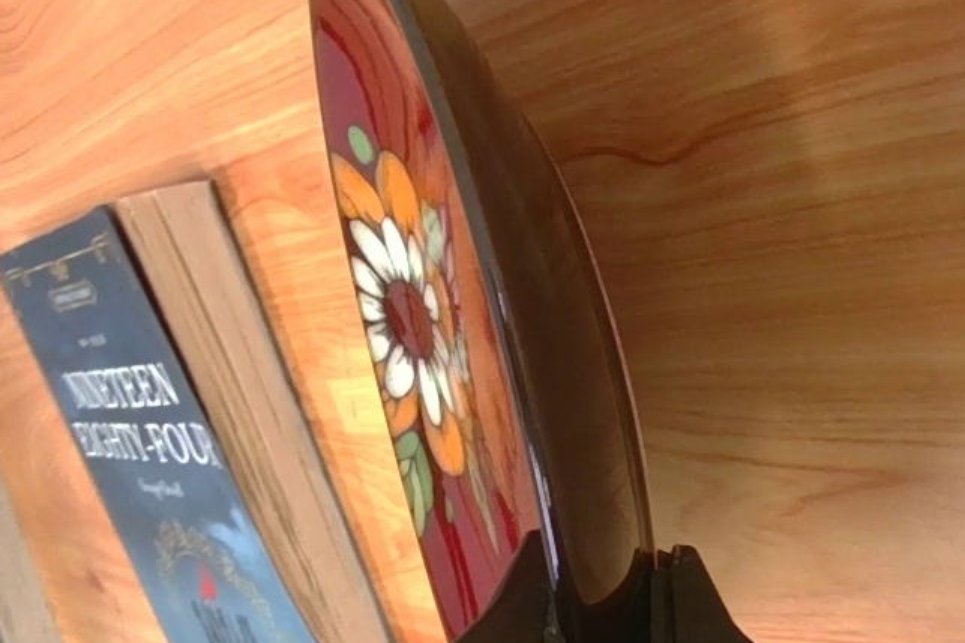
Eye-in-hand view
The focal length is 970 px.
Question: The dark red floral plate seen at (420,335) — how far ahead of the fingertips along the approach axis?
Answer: 0.056 metres from the fingertips.

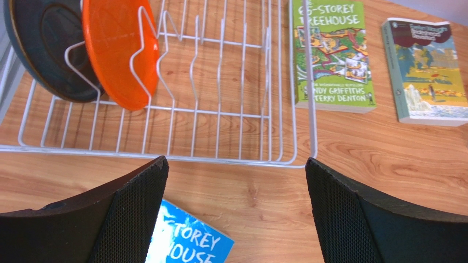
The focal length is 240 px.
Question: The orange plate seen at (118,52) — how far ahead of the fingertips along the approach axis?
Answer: 0.137 metres from the fingertips.

